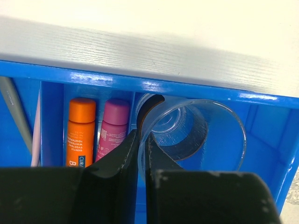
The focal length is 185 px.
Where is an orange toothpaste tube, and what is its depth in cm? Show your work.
Position in the image: (80, 133)
Edge pixels: (68, 131), (94, 133)
Apparent size = sqrt((94 - 68)**2 + (133 - 131)**2) = 26 px
Actual size ~ 2.9 cm
Distance = focal length * actual size / apparent size = 185 * 2.9 / 26 = 20.6 cm
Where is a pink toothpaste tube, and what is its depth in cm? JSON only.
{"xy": [113, 131], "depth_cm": 20.5}
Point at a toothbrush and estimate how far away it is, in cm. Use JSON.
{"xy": [12, 104], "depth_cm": 20.6}
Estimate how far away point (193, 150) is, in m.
0.193
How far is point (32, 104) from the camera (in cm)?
21.7
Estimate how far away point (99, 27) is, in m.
0.207
